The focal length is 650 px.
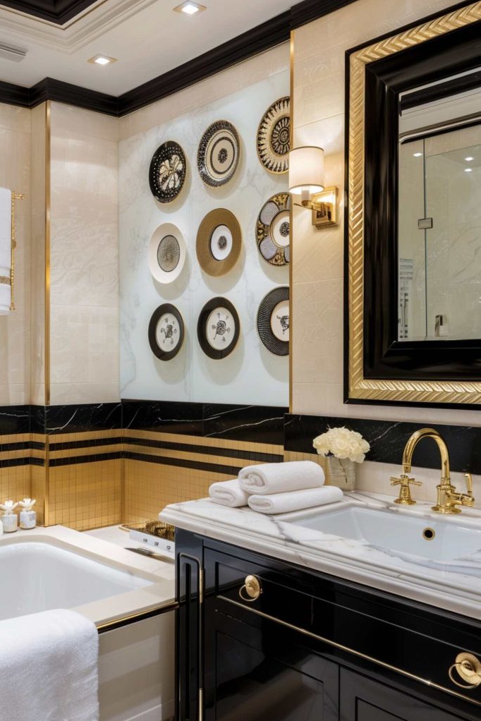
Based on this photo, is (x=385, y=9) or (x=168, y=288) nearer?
(x=385, y=9)

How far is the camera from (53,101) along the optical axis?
123 inches

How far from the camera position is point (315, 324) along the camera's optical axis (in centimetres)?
226

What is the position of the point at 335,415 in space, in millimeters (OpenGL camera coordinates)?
(318, -186, -2188)

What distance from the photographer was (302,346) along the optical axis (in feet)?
7.57

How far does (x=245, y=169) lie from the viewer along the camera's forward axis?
2.70 metres

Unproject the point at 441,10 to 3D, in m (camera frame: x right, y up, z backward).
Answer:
(0.59, 1.02, -1.90)

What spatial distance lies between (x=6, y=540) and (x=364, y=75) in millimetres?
2369

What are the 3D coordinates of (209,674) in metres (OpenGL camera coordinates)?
(-0.09, -0.86, -1.79)

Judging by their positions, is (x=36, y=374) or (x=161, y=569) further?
(x=36, y=374)

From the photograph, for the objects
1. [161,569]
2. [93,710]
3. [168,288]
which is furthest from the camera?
[168,288]

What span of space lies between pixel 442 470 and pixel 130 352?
6.31ft

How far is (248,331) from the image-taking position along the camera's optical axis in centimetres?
268

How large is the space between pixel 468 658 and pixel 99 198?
276 centimetres

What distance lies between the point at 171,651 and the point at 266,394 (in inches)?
39.4

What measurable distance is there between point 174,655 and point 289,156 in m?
1.64

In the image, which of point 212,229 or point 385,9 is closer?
point 385,9

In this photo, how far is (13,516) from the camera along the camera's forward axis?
299 centimetres

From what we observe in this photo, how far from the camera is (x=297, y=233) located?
2332 mm

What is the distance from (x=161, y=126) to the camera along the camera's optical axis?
3.11m

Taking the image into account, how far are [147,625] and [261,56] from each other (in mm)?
2158

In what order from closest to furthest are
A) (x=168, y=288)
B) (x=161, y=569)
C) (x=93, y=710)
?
1. (x=93, y=710)
2. (x=161, y=569)
3. (x=168, y=288)

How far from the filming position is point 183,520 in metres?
1.84
